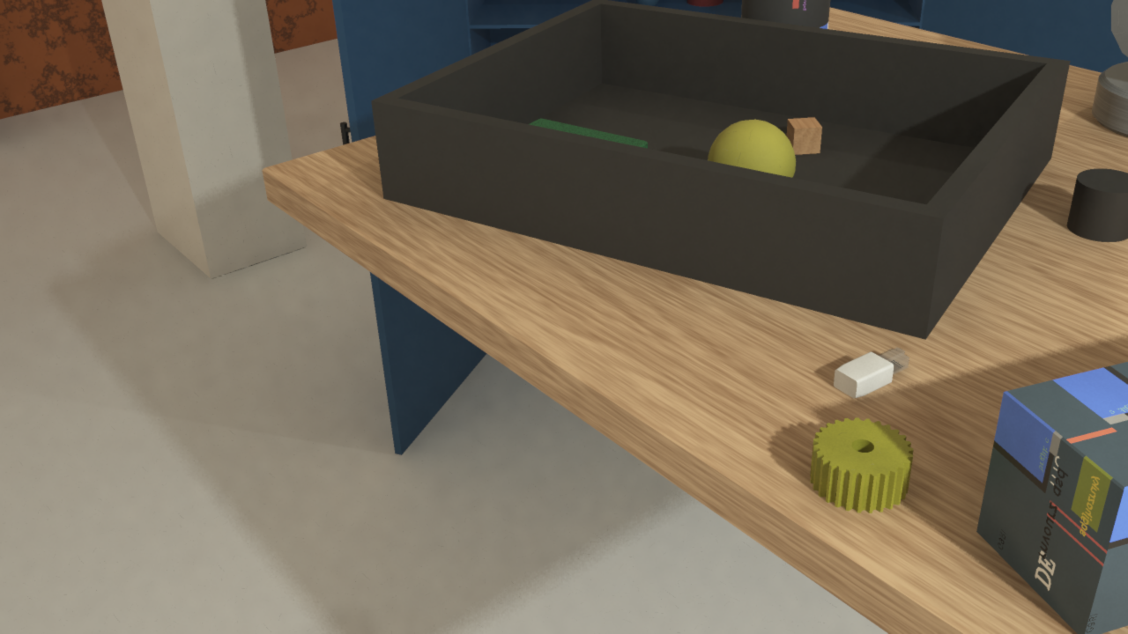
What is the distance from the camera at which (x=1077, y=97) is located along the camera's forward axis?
95.9cm

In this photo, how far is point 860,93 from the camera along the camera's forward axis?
895 millimetres

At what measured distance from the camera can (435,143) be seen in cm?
77.5

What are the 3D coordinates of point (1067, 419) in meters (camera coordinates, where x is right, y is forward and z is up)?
(0.196, 0.439, -0.040)

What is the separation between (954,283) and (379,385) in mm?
1697

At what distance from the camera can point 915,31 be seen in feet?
3.736

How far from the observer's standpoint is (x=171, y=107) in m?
2.454

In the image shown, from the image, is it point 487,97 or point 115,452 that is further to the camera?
point 115,452

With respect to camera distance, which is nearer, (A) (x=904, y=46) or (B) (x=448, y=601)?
(A) (x=904, y=46)

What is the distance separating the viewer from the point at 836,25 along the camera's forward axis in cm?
116.4

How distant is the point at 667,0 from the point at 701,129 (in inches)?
50.01

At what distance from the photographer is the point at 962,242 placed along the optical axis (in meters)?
0.653

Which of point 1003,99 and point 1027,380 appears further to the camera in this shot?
point 1003,99

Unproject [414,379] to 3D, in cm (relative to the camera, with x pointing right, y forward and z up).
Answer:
(-27.0, 203.9, -11.2)

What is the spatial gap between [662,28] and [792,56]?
0.120 m

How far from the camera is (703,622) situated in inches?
65.55

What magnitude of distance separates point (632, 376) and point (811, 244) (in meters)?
0.133
